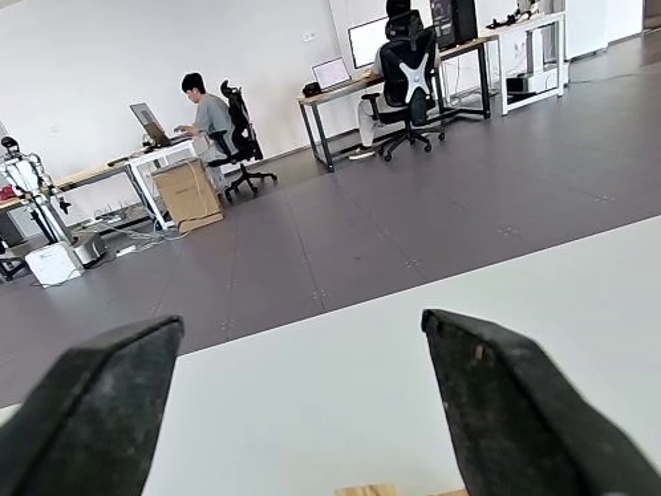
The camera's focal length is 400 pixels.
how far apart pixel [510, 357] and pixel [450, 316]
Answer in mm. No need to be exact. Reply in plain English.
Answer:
From pixel [510, 357] to pixel [450, 316] it is 23 millimeters.
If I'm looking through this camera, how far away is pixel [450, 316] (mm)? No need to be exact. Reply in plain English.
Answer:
Pixel [450, 316] lies at roughly 89 millimeters from the camera.
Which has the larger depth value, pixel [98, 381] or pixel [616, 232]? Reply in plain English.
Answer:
Seen from the camera, of pixel [98, 381] and pixel [616, 232] the further one is pixel [616, 232].
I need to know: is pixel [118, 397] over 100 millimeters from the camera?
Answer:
no
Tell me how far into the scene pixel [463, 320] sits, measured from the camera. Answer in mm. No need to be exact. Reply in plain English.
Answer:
The image puts pixel [463, 320] at a depth of 85 millimeters.
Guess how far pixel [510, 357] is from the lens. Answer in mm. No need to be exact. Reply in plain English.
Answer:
The image puts pixel [510, 357] at a depth of 66 millimeters.
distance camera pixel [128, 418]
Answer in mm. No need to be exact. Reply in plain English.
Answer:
The image puts pixel [128, 418] at a depth of 69 millimeters.
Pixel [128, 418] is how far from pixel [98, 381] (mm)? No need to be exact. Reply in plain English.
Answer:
Pixel [98, 381] and pixel [128, 418] sit about 12 millimeters from each other.
